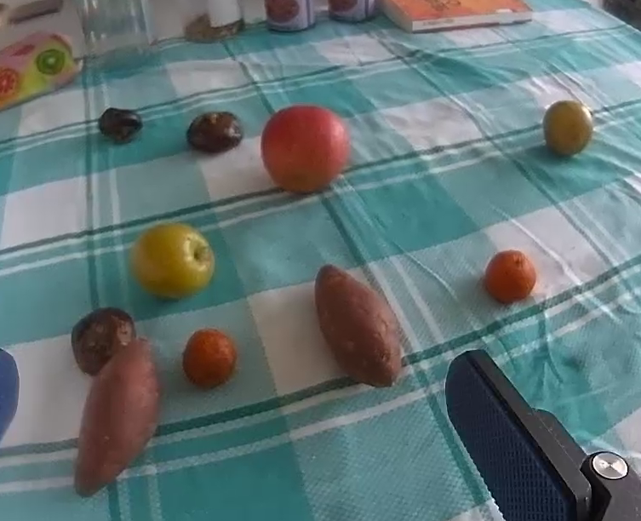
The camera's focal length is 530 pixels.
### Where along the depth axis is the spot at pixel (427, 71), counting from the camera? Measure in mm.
542 mm.

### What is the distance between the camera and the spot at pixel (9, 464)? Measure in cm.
Its depth is about 24.3 cm.

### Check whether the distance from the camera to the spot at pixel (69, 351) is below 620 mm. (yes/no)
yes

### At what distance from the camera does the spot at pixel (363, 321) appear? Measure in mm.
276 mm.

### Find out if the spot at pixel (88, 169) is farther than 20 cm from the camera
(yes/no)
yes

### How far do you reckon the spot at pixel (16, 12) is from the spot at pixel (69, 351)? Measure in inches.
Straight line: 103.8 in.

